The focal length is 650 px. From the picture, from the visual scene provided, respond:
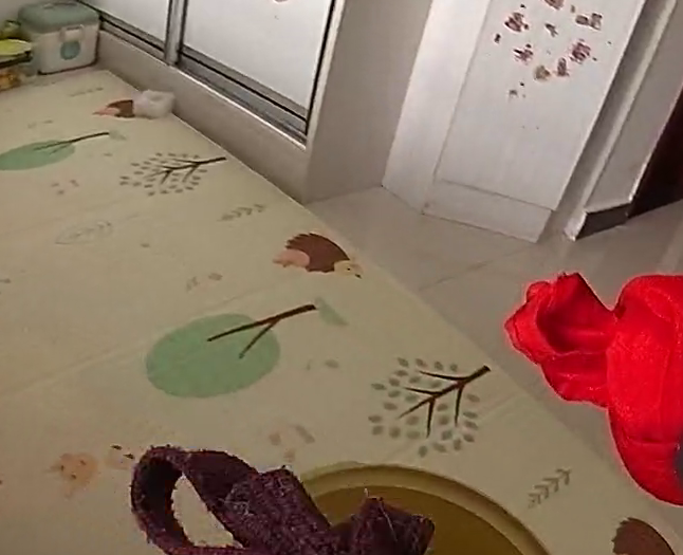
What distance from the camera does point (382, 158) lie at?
144.5cm

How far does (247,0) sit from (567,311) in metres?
1.397

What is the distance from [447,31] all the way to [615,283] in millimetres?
678

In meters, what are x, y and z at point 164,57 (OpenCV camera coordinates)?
(-0.453, -0.601, 1.618)

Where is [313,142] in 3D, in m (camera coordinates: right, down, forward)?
(-0.055, -0.275, 1.294)

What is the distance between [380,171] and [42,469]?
98.9 centimetres

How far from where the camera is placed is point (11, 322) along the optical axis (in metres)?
0.917

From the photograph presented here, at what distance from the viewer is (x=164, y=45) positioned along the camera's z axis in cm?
161.8

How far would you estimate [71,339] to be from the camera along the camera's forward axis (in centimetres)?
91.1

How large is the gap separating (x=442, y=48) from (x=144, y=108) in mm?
756

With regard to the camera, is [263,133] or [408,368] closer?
[408,368]

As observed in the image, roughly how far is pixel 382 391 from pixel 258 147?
693 mm

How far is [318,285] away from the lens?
113.1cm

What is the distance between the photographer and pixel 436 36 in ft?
4.168

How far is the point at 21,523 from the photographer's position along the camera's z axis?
660mm

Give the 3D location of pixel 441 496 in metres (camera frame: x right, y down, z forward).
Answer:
(0.082, 0.175, 0.502)

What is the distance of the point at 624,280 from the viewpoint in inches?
57.07

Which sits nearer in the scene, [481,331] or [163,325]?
[163,325]

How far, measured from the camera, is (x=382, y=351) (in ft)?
3.380

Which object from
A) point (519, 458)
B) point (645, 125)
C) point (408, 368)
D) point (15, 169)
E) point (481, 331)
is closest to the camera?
point (519, 458)

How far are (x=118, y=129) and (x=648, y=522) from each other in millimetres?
1385

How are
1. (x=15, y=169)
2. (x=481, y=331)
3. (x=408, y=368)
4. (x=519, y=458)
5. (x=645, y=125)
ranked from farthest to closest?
(x=645, y=125) → (x=15, y=169) → (x=481, y=331) → (x=408, y=368) → (x=519, y=458)
